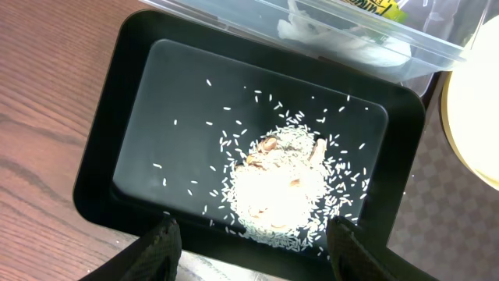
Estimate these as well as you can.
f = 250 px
Operator: In this wrist-cam shot, is the black tray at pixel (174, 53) right of the fingers? (Y/N)
Robot: N.
Operator: Robot self-check: advance 10 centimeters in gripper direction; still short of the black tray? (Y/N)
Robot: Y.
Operator: Give the up/down error between the gripper's forward axis and the black tray, measured in the wrist camera view. Report lengths in centimeters. Round it.
Robot: Up 4 centimeters.
